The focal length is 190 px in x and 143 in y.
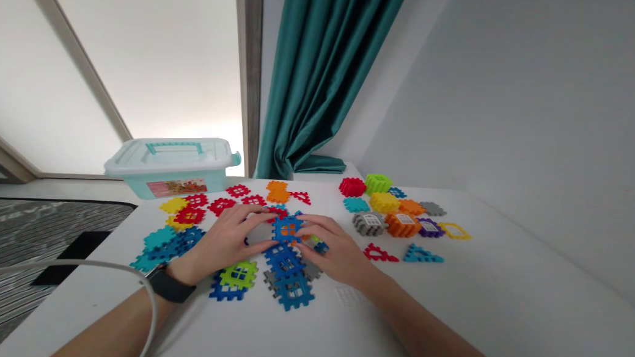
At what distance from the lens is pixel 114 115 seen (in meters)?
0.812

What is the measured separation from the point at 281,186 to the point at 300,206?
92 mm

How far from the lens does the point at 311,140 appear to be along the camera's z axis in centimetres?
102.2

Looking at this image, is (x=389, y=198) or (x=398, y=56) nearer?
(x=389, y=198)

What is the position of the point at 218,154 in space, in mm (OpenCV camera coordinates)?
(-235, -75, 413)

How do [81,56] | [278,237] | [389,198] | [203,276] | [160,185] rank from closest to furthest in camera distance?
[203,276]
[278,237]
[160,185]
[389,198]
[81,56]

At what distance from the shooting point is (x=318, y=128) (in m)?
0.916

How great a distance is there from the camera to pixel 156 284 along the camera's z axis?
0.204 meters

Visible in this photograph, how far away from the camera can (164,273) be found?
0.729 ft

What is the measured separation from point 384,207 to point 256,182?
336 mm

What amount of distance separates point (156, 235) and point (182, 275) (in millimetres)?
150

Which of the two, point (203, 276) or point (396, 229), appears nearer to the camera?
point (203, 276)

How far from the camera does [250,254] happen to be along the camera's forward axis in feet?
0.955

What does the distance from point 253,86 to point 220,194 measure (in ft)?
2.396

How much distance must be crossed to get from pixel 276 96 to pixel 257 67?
0.699 ft

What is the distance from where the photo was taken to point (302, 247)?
12.11 inches

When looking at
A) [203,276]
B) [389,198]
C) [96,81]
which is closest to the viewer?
[203,276]

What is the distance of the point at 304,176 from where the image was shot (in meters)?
1.040

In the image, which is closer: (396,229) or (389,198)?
(396,229)

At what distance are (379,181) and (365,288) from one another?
13.06 inches

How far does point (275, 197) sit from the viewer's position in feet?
1.566

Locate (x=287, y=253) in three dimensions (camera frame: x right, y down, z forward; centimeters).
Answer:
(-5.7, 17.8, 35.2)

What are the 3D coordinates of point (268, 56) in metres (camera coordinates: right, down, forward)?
(-0.204, -0.691, 0.748)
